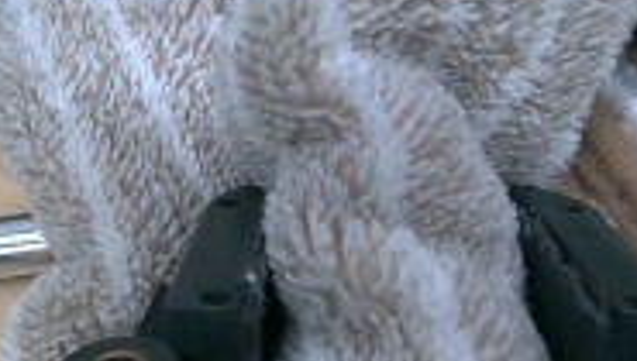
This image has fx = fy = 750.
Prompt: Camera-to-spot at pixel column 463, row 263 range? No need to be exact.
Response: Roughly 3 in.

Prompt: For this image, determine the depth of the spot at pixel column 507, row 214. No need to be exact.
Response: 3 in, roughly.

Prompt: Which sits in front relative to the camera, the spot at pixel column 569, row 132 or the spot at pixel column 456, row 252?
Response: The spot at pixel column 456, row 252 is closer to the camera.

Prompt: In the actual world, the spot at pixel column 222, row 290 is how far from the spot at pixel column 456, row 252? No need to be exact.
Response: Looks like 1 in.

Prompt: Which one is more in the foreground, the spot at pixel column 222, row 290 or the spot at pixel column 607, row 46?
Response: The spot at pixel column 222, row 290, it seems.

